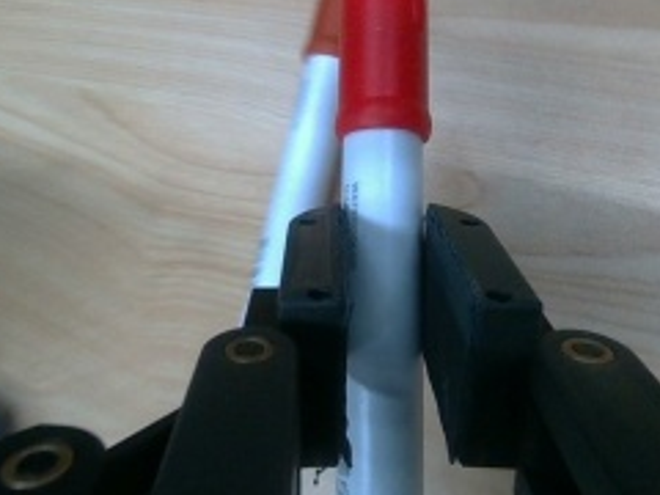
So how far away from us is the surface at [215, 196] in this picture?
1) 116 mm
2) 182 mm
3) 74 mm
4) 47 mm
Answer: 2
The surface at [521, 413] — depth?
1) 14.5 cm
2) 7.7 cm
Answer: 2
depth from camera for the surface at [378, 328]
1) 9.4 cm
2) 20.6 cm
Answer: 1
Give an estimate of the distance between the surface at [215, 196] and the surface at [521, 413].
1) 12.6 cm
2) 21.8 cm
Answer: 1
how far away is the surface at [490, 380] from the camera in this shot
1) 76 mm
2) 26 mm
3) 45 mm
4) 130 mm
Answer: 1
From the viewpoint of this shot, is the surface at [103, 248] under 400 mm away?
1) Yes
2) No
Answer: 1
